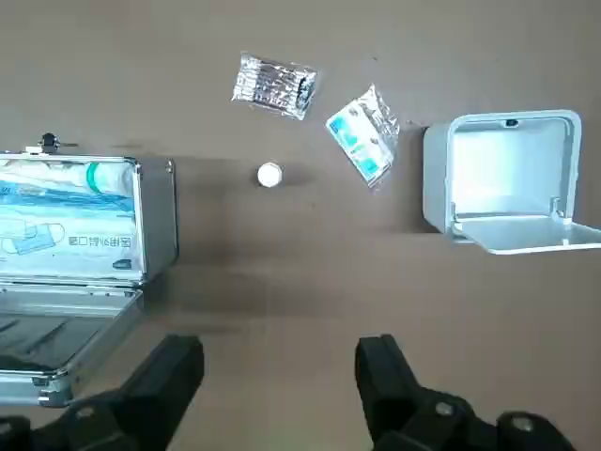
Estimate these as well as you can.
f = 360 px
Input: Determine the distance from the table at (309, 273) to the medicine bottle at (269, 175).
1. 176 mm 2. 276 mm
Output: 1
Input: What is the distance between the camera and the medicine bottle at (269, 175)?
1. 474 mm 2. 843 mm
Output: 1
Input: how far away is the spot at pixel (45, 199) from the camera in this shot
1. 261 mm 2. 451 mm 3. 776 mm 4. 1338 mm
Output: 2
Input: In terms of distance to the camera, which is greater: the glove packet at (365, 137) or the waste bin at (439, 178)?
1. the waste bin 2. the glove packet
Output: 2
Input: What's the 3D distance the swab packet at (275, 85) to the glove packet at (365, 137)?
1. 147 mm 2. 104 mm
Output: 1
Input: How far back from the lens is the medical kit at (155, 221)?
1. 247 mm 2. 126 mm 3. 485 mm 4. 951 mm
Output: 3
Input: So how far away from us is the spot at pixel (316, 107) in this picture?
1. 990 mm 2. 514 mm
Output: 2
Input: I want to know how far the waste bin at (439, 178) is from the medical kit at (155, 221).
1. 196 mm 2. 371 mm 3. 103 mm 4. 54 mm
Output: 2
